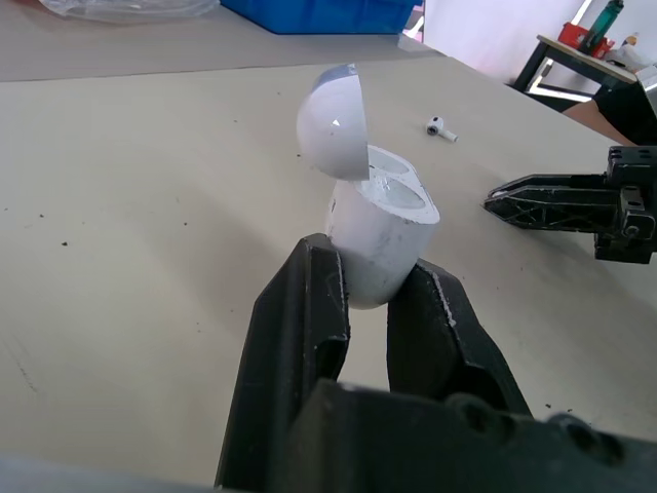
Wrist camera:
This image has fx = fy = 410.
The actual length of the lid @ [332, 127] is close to 0.8 inches.
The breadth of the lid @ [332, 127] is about 0.5 inches.
